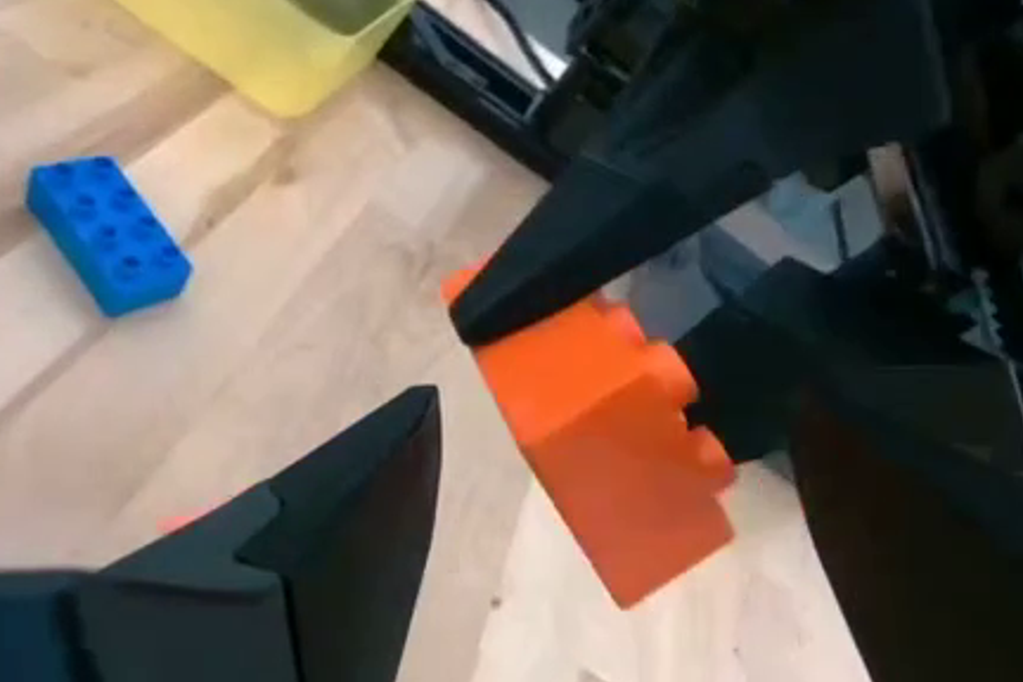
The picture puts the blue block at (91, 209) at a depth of 292 millimeters.
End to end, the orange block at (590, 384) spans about 40 millimeters.
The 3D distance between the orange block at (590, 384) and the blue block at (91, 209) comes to 265 millimeters.
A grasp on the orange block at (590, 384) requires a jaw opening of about 19 millimeters.
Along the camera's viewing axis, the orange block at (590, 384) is 99 millimeters out.
